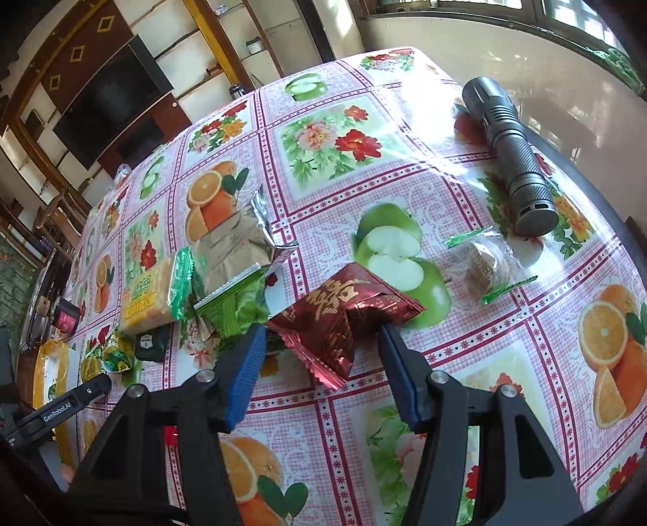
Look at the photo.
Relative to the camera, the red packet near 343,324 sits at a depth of 4.3 inches.
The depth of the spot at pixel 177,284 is 5.9 inches.
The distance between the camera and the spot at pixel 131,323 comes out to 6.3 inches.
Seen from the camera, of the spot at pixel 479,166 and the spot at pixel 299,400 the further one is the spot at pixel 479,166.
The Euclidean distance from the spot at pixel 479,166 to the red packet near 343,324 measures 6.2 inches.
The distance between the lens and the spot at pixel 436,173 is 6.2 inches.
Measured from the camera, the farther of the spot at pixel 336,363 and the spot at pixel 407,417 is the spot at pixel 336,363.
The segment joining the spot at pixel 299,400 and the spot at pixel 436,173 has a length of 6.8 inches.
